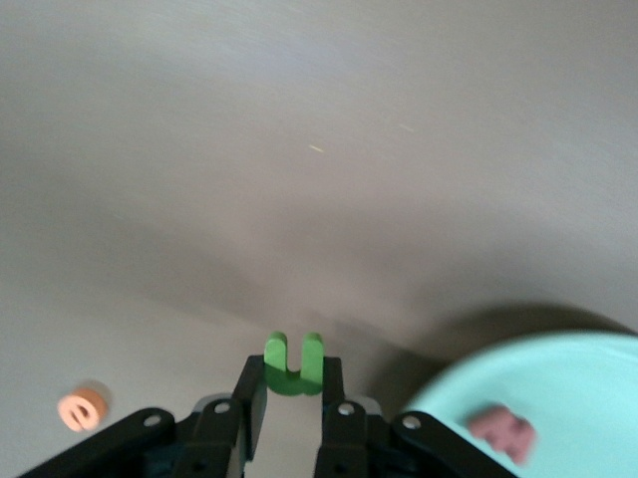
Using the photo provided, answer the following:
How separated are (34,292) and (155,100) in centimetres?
13.7

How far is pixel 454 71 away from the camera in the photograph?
0.566 ft

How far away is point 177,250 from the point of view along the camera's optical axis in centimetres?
20.8

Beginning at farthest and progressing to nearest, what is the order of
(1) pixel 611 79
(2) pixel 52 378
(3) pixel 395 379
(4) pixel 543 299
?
(2) pixel 52 378 > (3) pixel 395 379 > (4) pixel 543 299 > (1) pixel 611 79

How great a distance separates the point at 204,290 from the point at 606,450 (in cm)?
23.7

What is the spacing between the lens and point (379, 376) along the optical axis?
8.49 inches

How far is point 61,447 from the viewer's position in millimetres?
254

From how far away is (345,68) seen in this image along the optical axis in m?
0.177

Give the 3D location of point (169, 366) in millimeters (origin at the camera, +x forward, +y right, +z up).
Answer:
(228, -90, -75)

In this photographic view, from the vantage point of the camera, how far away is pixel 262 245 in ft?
0.666

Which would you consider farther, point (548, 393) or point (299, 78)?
point (548, 393)

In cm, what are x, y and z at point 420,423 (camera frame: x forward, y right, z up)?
(10.7, 2.8, -5.1)

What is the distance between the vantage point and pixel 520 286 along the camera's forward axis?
19.4 centimetres

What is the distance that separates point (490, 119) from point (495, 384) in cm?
13.6

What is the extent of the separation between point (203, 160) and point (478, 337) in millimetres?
170

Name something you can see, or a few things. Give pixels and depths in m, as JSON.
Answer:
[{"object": "pale mint green plate", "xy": [568, 388], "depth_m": 0.200}]

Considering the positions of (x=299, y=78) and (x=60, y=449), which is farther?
(x=60, y=449)

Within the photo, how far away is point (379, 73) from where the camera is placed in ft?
0.577
